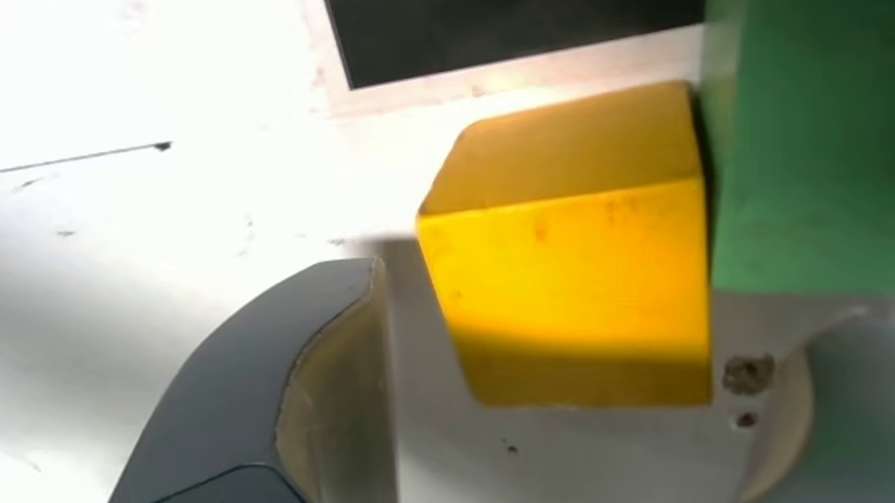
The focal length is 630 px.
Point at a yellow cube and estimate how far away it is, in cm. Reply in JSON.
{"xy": [562, 217], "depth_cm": 8.8}
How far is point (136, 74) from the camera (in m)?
0.14
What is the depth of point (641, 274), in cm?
9.0
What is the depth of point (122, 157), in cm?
15.8
